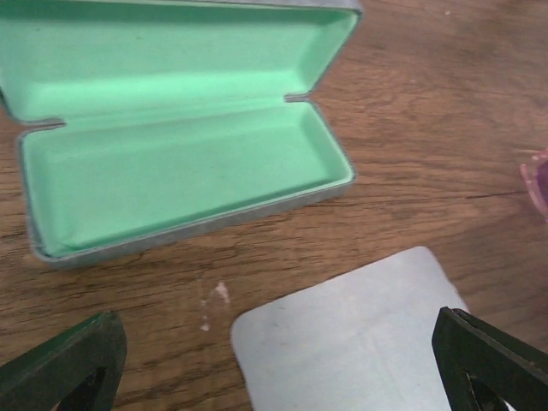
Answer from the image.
The case on the left side of the tool? (Y/N)
Y
If the gripper moves 2 inches in the direction it points, is it still short of the case, or not? (Y/N)
Y
